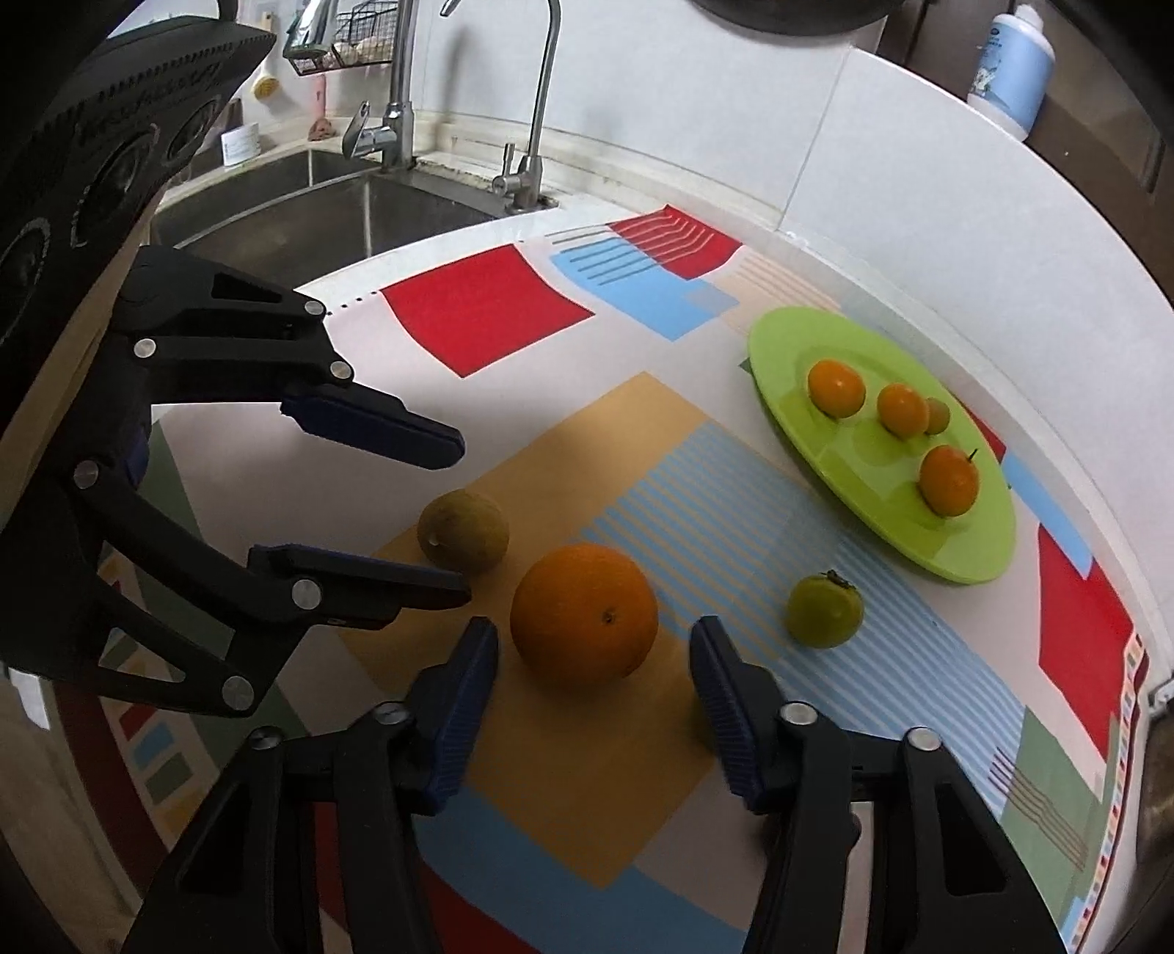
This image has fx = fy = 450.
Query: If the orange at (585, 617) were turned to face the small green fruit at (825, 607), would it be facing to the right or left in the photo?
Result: right
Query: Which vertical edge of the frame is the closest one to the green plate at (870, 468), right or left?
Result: right
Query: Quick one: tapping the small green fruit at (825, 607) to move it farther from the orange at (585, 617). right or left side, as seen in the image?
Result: left
